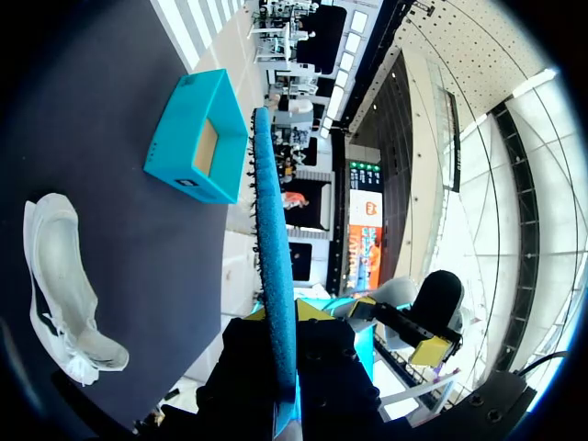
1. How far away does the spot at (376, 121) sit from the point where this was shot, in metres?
About 7.176m.
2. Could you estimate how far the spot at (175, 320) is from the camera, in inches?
Approximately 18.8in.
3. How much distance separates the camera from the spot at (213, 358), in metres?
Looks like 2.468m.
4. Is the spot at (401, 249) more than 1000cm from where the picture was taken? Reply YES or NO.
NO
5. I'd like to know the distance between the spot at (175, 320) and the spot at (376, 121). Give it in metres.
Somewhere around 9.249m.
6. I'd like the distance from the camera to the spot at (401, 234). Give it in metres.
Maybe 5.829m.
